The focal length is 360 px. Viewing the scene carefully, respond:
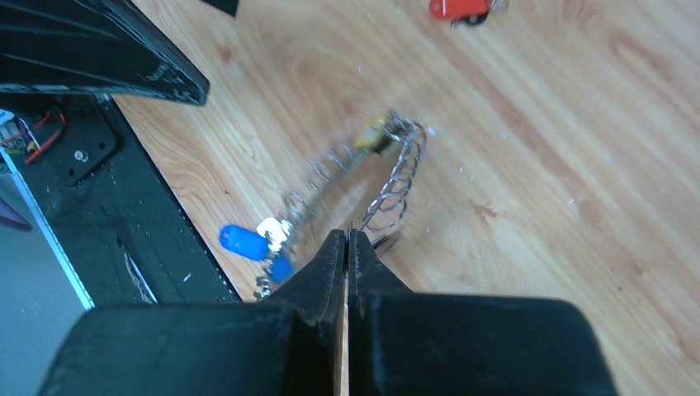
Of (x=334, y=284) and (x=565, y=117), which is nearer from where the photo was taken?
(x=334, y=284)

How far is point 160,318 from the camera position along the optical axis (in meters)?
0.03

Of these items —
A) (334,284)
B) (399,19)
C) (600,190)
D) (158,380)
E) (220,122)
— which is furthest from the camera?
(220,122)

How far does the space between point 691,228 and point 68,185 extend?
20.27 inches

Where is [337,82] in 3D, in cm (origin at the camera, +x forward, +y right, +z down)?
(30.1, -0.8, -9.6)

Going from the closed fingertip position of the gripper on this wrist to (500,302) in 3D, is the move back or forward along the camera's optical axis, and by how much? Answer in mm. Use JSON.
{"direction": "back", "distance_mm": 115}

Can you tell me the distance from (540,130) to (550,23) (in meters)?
0.09

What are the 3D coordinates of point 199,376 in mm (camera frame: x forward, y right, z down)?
(30, -13, 15)

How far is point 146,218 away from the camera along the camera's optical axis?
0.32 metres

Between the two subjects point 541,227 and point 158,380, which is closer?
point 158,380

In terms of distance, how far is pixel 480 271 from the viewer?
10.60 inches

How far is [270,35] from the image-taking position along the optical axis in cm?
31.6

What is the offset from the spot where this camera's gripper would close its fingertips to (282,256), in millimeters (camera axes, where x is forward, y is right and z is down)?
(149, -48, 33)

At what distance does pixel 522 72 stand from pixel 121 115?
1.183 ft

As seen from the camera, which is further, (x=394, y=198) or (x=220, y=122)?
(x=220, y=122)

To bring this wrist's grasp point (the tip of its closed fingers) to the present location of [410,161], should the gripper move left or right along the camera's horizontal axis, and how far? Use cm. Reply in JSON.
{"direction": "right", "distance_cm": 5.8}

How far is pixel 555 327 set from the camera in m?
0.03

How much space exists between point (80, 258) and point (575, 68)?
0.46m

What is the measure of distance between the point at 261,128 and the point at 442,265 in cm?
19.1

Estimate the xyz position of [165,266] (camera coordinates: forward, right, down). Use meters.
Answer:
(0.315, -0.162, 0.063)

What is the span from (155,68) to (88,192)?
26.8cm

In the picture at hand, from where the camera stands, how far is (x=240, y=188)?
0.31m

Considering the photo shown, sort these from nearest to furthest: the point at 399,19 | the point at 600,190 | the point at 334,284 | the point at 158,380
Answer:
1. the point at 158,380
2. the point at 334,284
3. the point at 600,190
4. the point at 399,19

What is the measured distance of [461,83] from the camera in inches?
11.11

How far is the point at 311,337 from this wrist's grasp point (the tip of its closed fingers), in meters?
0.10

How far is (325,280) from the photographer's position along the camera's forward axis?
90 mm

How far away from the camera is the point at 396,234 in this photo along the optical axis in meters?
0.28
